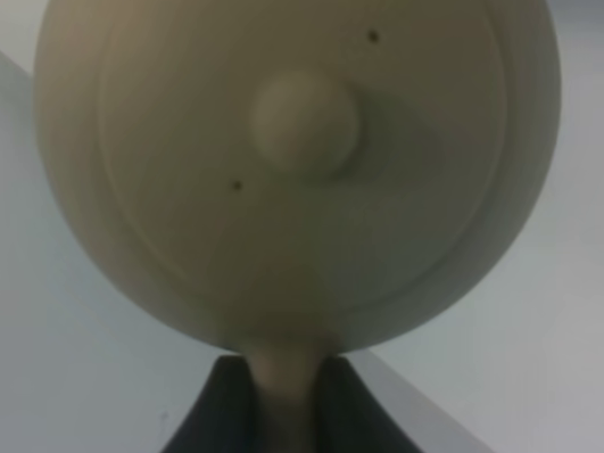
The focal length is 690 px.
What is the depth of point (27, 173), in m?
0.349
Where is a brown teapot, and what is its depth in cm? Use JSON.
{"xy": [299, 131], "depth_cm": 9.6}
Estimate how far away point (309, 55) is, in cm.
9.4
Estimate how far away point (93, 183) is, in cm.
10.3
